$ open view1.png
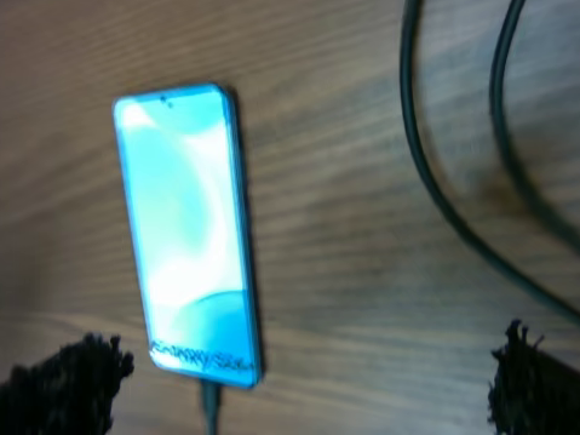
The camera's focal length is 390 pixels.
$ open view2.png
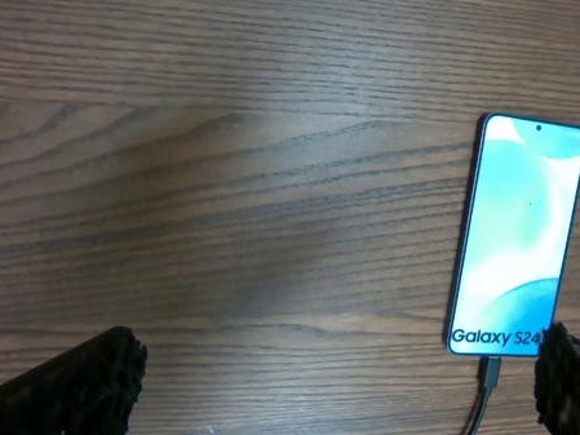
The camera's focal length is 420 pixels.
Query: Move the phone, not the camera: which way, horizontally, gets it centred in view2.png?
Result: Left
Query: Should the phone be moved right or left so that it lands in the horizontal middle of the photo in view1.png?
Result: Right
